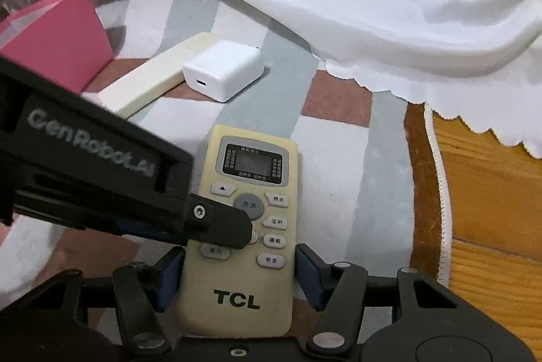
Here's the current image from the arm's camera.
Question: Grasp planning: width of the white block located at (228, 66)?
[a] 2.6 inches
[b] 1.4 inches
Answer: a

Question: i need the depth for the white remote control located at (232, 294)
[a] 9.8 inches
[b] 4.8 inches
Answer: b

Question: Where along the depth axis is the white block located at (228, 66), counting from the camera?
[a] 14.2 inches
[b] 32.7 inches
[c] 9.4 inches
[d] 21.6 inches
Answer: c

